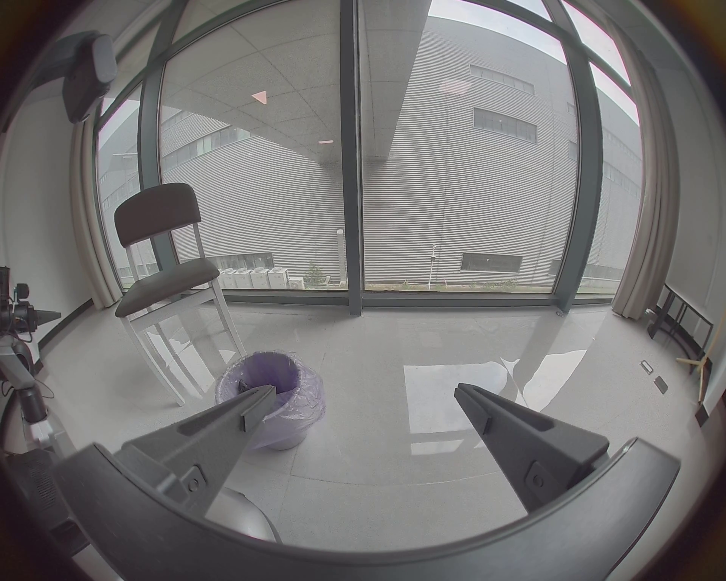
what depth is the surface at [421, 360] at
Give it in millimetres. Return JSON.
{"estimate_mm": 775}

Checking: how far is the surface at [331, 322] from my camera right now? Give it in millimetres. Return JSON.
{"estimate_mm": 1028}

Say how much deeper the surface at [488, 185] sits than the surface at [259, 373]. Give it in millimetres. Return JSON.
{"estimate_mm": 283}

